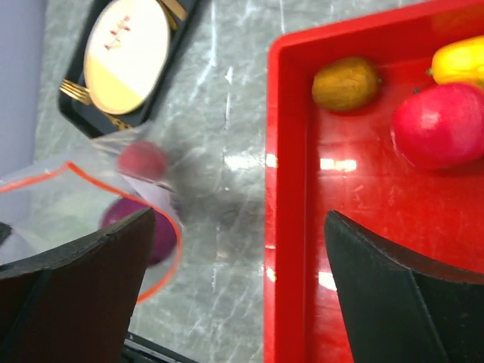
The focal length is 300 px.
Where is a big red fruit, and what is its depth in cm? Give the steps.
Pixel: (437, 125)
Edge pixels: (437, 85), (437, 169)
Apparent span = 169 - 85 = 84 px
True span ≈ 6.9 cm
Depth = focal length * true span / apparent span = 300 * 6.9 / 84 = 24.6 cm
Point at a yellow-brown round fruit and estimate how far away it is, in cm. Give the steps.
Pixel: (345, 86)
Edge pixels: (337, 61), (353, 109)
Apparent span = sqrt((353 - 337)^2 + (109 - 61)^2) = 51 px
True span ≈ 5.3 cm
Depth = focal length * true span / apparent span = 300 * 5.3 / 51 = 31.2 cm
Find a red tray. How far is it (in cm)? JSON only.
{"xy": [330, 162], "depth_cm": 34.8}
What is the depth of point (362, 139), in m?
0.332
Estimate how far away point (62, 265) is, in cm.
7.0
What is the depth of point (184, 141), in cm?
45.6
